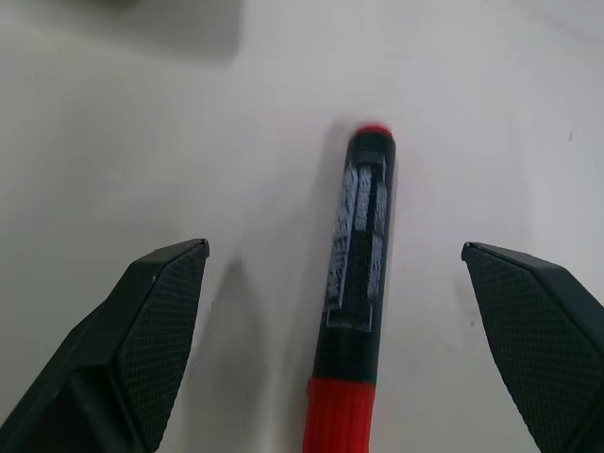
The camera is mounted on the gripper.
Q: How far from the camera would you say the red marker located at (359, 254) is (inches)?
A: 4.5 inches
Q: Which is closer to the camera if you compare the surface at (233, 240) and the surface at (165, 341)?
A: the surface at (165, 341)
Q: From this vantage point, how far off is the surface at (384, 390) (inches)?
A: 4.4 inches
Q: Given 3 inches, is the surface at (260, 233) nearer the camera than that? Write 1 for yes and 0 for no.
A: 0
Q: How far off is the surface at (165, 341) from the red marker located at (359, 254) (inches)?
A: 2.4 inches
